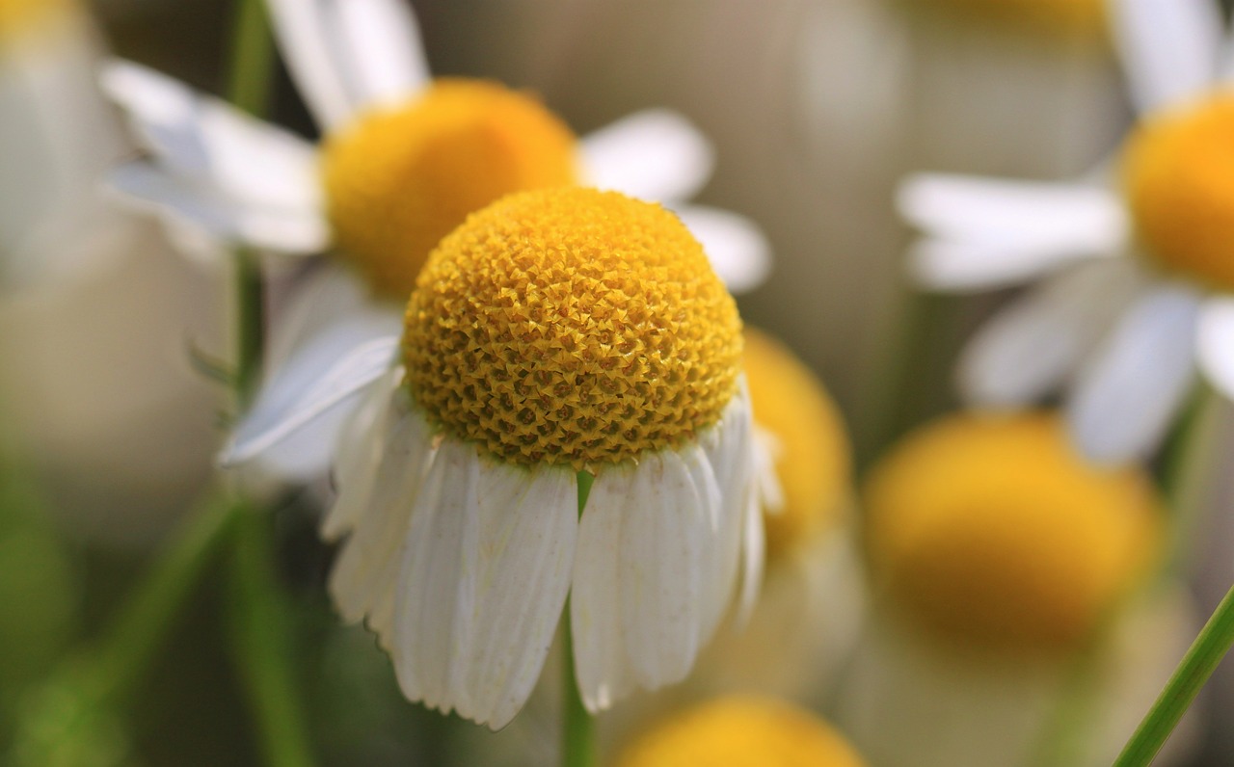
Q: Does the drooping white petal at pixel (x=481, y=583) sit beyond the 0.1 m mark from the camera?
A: No
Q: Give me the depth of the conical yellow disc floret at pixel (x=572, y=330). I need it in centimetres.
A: 5
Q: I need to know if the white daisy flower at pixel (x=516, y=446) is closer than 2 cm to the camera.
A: No
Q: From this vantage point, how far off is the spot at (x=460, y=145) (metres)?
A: 0.06
